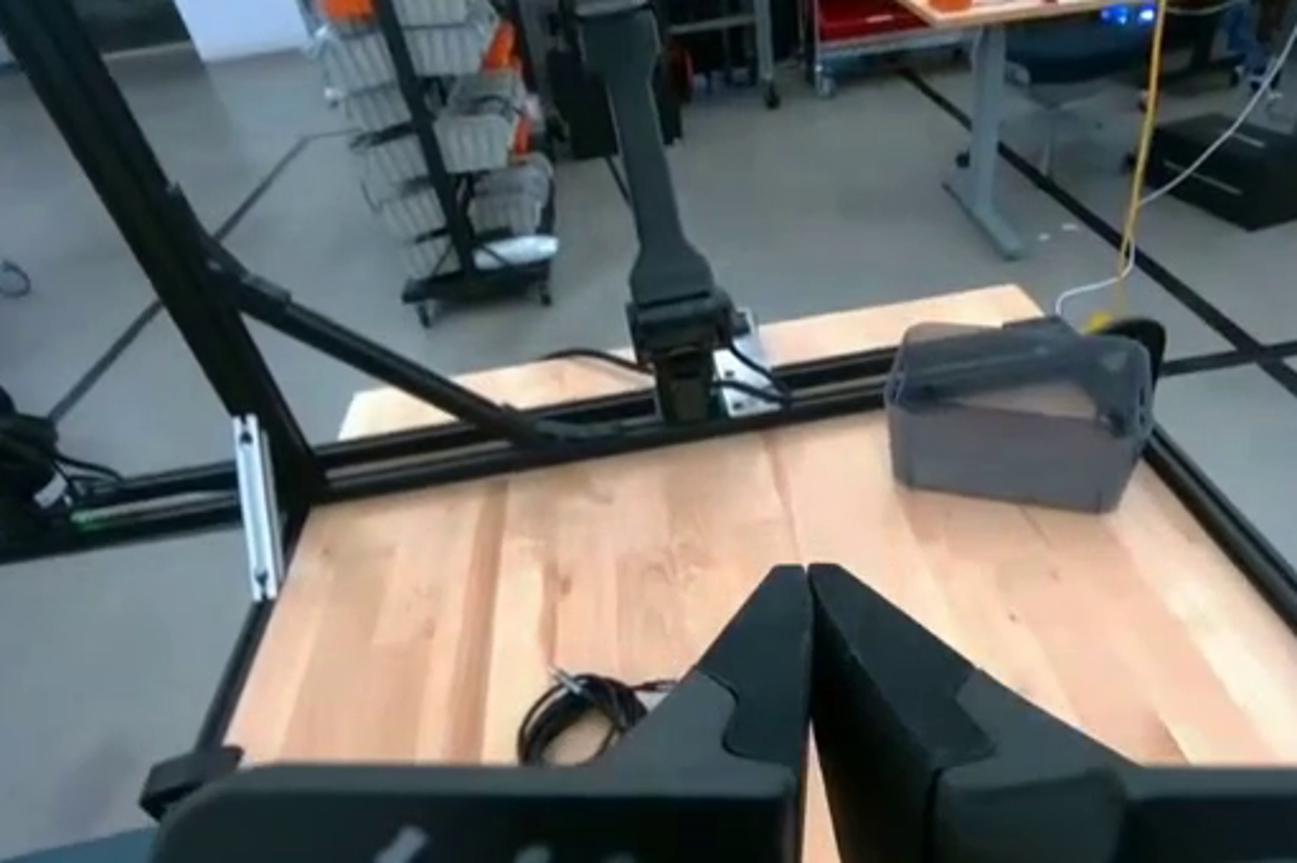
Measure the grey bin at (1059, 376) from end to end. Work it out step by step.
Actual size: about 18.8 cm
Edges: (886, 391), (1150, 426)
Size in pixels = sqrt((1150 - 886)^2 + (426 - 391)^2) = 266 px
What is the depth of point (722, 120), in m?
3.954
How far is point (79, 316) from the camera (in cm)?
298.9
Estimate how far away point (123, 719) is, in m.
1.570
